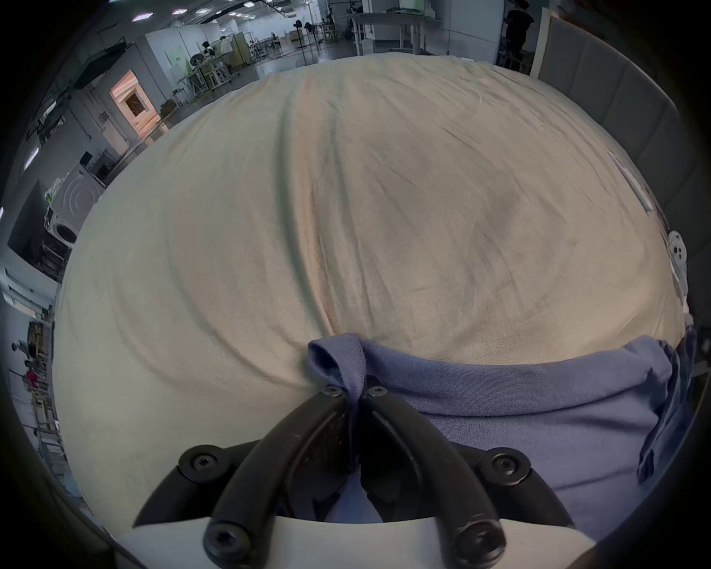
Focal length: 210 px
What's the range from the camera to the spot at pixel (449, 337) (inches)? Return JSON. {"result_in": 3.9}
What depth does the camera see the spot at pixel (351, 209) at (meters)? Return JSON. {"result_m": 0.127}
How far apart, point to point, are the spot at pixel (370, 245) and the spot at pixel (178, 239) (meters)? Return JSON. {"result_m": 0.165}
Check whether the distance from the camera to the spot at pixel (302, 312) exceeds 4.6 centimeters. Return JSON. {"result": true}
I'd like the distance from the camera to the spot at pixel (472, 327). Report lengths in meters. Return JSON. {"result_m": 0.099}
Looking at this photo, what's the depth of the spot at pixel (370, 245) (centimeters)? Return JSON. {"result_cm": 11.6}
